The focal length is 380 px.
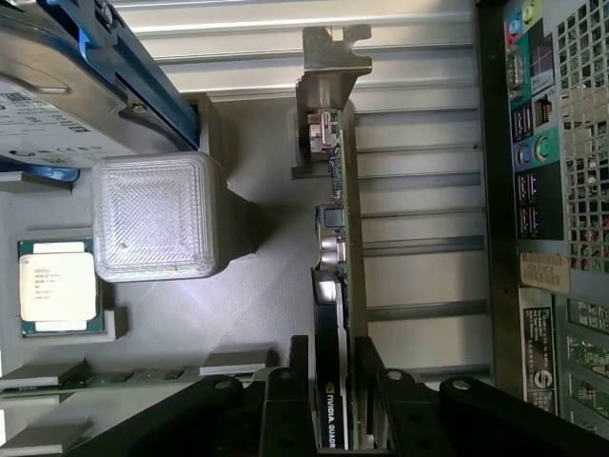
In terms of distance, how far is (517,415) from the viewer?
89 millimetres

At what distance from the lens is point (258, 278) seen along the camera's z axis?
0.22 metres

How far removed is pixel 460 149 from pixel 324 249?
0.403 feet

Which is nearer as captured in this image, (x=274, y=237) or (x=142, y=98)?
(x=142, y=98)

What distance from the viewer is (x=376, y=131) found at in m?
0.23

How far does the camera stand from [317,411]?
0.15 m

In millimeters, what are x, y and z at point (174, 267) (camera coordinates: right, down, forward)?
(-29, 8, 84)

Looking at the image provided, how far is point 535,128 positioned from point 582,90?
1.27 inches

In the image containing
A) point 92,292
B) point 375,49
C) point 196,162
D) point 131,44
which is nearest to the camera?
point 196,162

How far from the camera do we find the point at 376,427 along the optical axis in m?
0.11

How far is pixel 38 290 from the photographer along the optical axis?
0.672ft

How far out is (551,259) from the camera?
0.18 metres

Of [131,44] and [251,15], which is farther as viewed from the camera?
[251,15]

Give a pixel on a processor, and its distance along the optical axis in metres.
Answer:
(58,286), 0.205 metres

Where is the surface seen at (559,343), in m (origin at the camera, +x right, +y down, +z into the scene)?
(0.140, 0.061, 0.206)

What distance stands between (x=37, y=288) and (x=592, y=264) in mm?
272

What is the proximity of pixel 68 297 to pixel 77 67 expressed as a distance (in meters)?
0.15

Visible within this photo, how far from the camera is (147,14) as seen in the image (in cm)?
22.9
